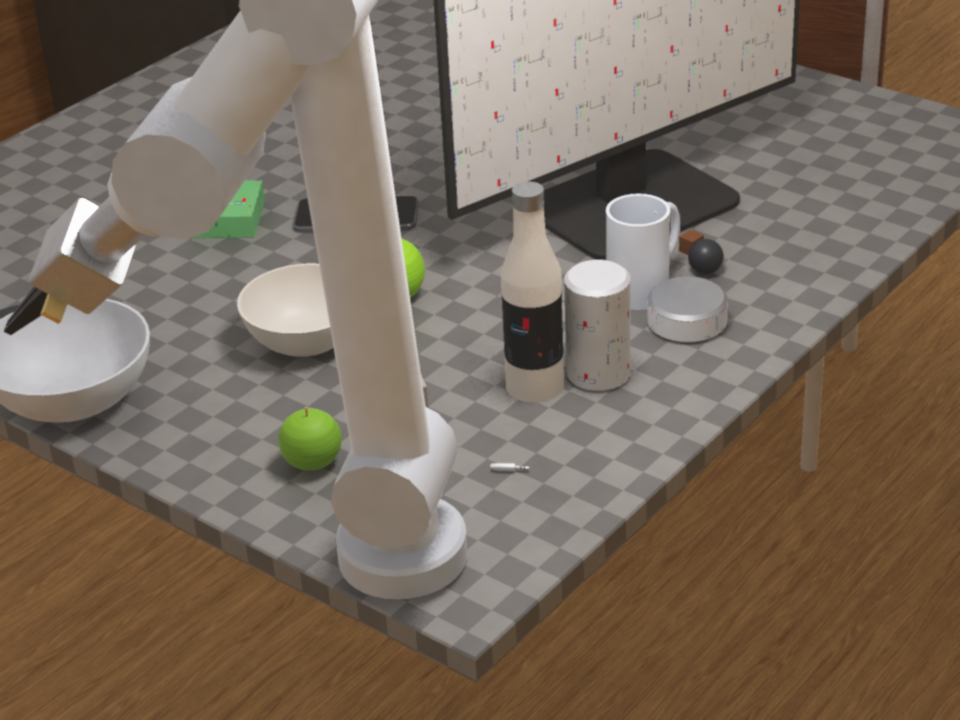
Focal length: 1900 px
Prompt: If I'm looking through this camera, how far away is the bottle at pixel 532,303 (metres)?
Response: 1.86 metres

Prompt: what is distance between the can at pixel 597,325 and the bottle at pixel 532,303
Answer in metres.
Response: 0.07 metres

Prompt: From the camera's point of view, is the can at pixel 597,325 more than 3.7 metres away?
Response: no

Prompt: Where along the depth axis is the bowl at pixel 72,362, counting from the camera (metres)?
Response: 2.01 metres

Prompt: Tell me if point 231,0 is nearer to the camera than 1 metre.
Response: no

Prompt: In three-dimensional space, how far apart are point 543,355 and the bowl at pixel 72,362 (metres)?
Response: 0.51 metres

